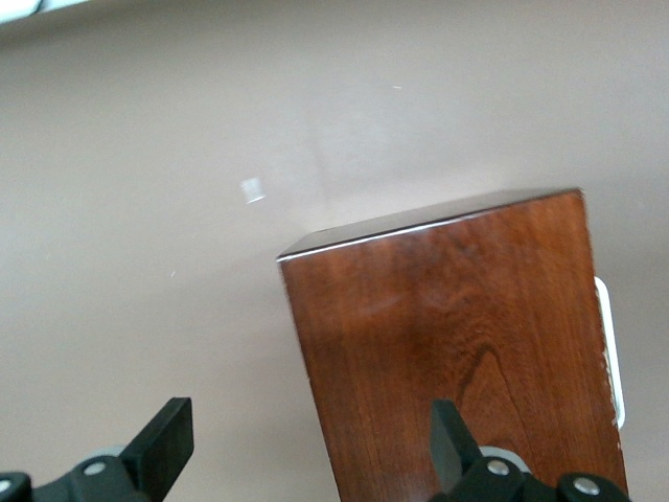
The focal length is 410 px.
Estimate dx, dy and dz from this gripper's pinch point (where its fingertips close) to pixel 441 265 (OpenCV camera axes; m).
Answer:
(0.097, -0.054, 0.176)

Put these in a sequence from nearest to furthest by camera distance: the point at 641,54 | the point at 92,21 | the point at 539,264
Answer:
1. the point at 539,264
2. the point at 641,54
3. the point at 92,21

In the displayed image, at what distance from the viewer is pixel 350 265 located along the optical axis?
0.344 meters

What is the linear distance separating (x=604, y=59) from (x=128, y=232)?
668mm

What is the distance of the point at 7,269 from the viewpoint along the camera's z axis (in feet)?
1.924

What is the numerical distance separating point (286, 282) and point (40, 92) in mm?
481

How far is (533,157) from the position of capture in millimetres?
522

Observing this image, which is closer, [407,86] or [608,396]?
[608,396]

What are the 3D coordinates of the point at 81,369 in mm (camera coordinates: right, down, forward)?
(-384, 171, 601)

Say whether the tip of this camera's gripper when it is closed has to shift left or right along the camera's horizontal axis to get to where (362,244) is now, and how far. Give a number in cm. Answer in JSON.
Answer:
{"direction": "right", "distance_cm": 3.1}

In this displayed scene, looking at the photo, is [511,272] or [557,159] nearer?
[511,272]

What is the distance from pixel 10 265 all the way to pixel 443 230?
0.618m

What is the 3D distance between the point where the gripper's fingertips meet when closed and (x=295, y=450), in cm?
49.2

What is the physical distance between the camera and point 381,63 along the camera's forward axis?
20.41 inches

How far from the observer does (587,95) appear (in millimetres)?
509

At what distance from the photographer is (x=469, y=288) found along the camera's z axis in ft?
1.119

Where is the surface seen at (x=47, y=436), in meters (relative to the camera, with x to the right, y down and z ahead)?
(-0.447, 0.279, 0.619)

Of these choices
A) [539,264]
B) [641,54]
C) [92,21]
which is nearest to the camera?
[539,264]

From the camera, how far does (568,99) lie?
51.0cm

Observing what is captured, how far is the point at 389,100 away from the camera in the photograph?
524mm

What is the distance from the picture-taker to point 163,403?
60.0cm

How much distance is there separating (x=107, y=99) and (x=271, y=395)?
18.51 inches

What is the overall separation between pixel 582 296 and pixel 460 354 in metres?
0.112

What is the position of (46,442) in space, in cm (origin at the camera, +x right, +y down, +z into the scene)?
(-45.0, 28.9, 62.0)

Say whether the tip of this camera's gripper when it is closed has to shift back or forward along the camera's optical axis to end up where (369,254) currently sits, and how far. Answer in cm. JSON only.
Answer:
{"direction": "forward", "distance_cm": 17.8}

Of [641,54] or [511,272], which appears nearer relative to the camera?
[511,272]

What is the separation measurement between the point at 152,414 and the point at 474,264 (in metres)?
0.527
